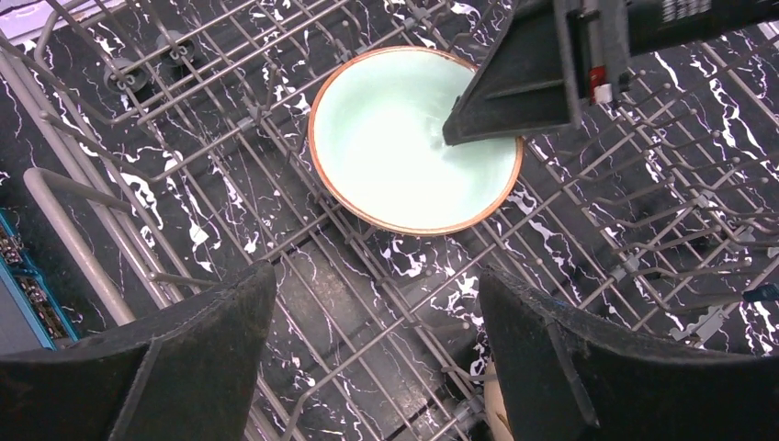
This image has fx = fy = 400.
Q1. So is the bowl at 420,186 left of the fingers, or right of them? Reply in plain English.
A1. Compared with the jaws, the bowl at 420,186 is off to the right.

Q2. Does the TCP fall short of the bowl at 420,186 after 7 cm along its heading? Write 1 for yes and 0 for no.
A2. 1

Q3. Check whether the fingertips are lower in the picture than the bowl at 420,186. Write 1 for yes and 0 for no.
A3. 1.

